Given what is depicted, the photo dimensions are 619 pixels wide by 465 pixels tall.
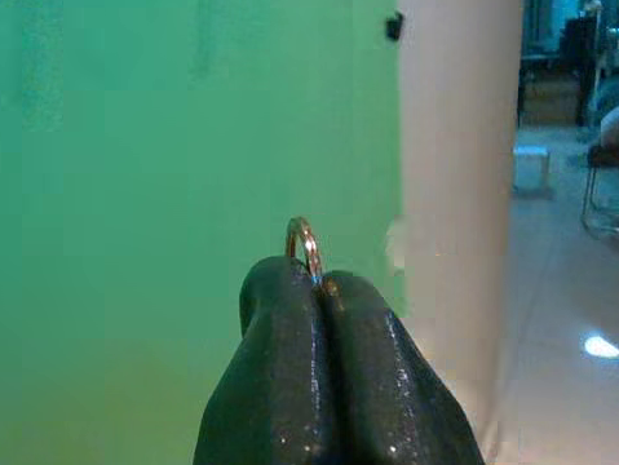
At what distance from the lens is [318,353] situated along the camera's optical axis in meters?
0.07

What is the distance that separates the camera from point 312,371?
0.212ft

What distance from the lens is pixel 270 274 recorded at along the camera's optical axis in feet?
0.28

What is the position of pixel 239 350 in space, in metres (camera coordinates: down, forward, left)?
(0.016, 0.070, 0.009)

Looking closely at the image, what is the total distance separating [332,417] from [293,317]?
16 mm

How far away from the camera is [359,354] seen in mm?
68

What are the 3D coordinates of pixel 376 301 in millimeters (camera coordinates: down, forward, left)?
(10, 78, -10)

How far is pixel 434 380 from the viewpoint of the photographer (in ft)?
0.23

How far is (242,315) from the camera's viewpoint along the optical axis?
0.09 metres

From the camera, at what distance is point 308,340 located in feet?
0.23

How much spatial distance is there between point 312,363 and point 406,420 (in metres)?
0.01

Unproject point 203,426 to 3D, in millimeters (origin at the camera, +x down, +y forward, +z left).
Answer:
(24, 64, 13)

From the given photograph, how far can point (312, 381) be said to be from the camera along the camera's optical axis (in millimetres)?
63

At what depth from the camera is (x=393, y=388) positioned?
0.209ft
